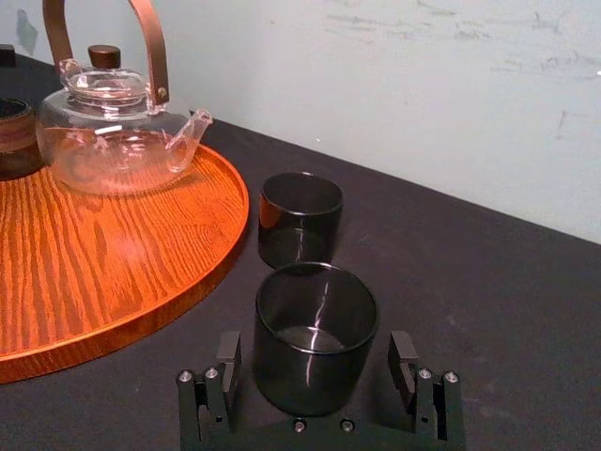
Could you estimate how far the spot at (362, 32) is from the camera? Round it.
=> The depth is 41 cm.
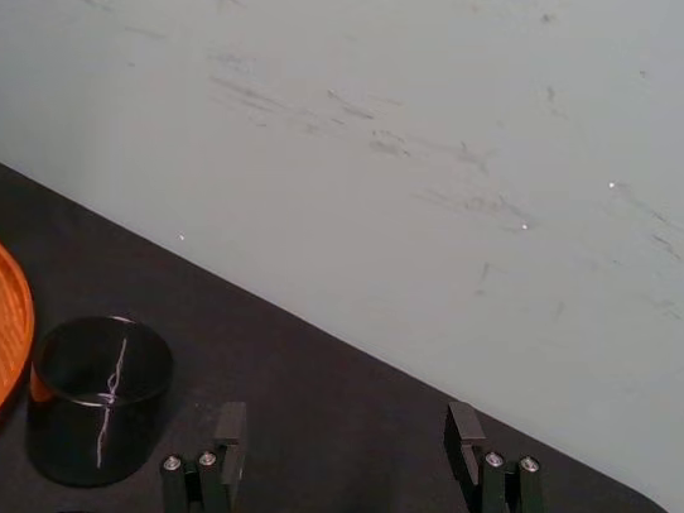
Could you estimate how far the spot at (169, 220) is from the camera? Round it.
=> The depth is 46 cm.
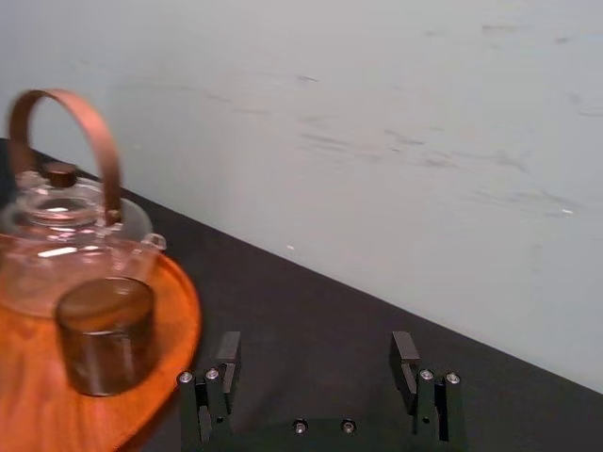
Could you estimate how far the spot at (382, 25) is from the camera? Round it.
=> The depth is 36 cm.
